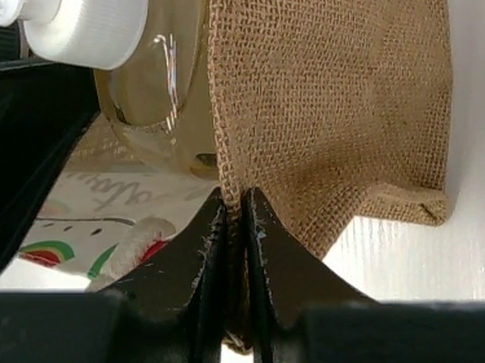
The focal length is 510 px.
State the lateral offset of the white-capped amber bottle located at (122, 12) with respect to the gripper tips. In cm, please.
That's 2.6 centimeters left.
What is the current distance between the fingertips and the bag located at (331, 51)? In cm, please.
Distance is 5.3 centimeters.
